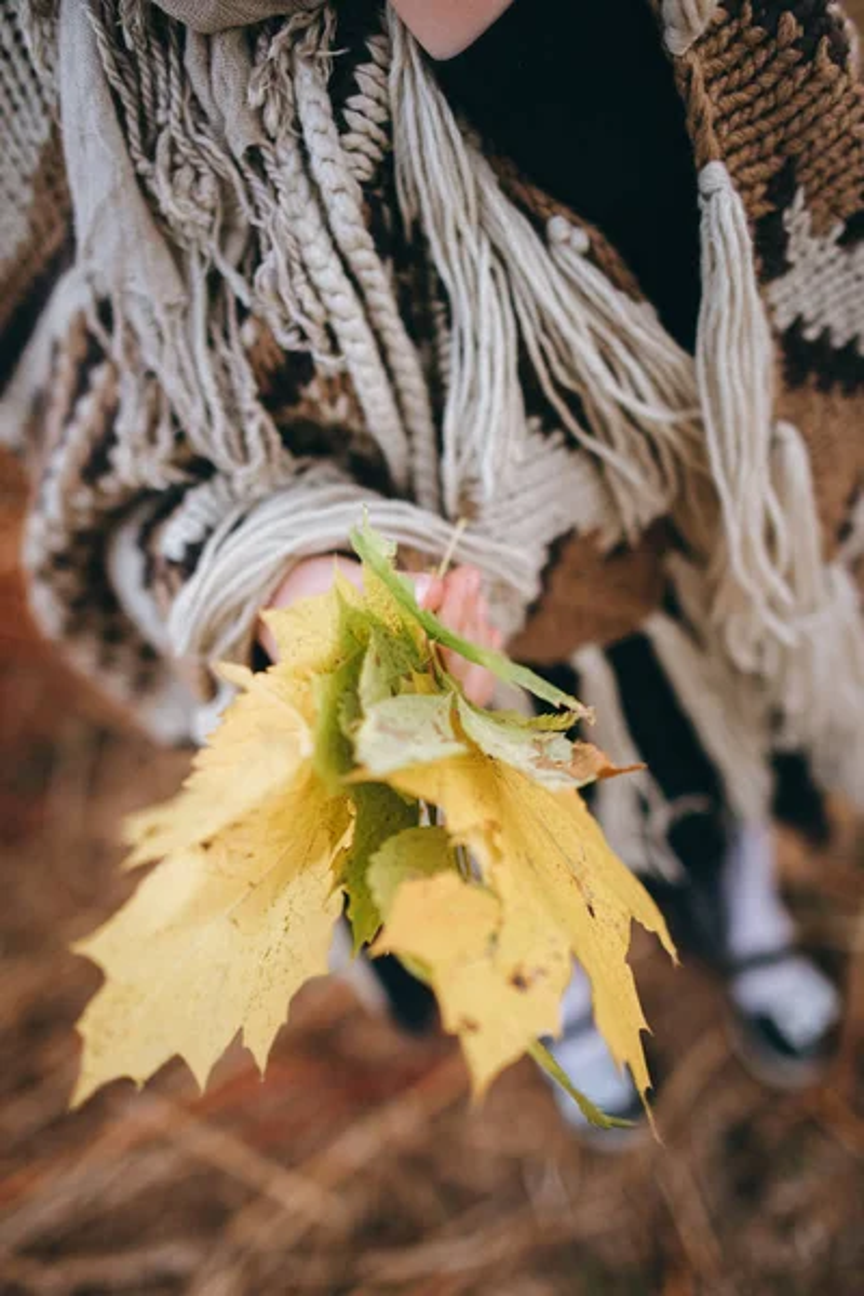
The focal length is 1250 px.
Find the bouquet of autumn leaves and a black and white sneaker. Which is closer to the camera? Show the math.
Bouquet of autumn leaves: pixel (372, 854), depth ~ 41.9 cm
Black and white sneaker: pixel (783, 1018), depth ~ 92.4 cm
Compare the depths: 41.9 < 92.4
Answer: bouquet of autumn leaves
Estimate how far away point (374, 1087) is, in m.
0.969
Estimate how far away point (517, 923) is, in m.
0.382
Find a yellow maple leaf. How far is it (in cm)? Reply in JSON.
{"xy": [547, 886], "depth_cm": 41.5}
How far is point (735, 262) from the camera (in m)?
0.534
